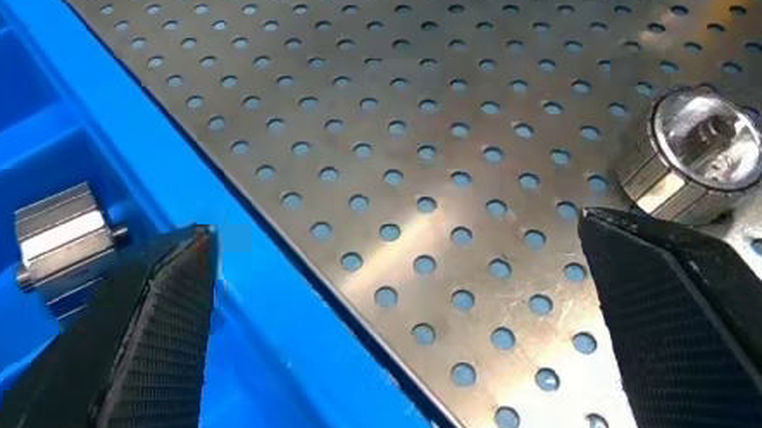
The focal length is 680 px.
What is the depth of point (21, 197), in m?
0.189
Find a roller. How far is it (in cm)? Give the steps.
Pixel: (693, 152)
Edge pixels: (648, 117), (734, 204)
Apparent span = sqrt((734 - 648)**2 + (204 - 117)**2) = 122 px
Real span ~ 3.7 cm
Distance from the camera = focal length * real span / apparent span = 680 * 3.7 / 122 = 20.6 cm
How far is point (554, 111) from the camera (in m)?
0.272
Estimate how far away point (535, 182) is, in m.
0.250
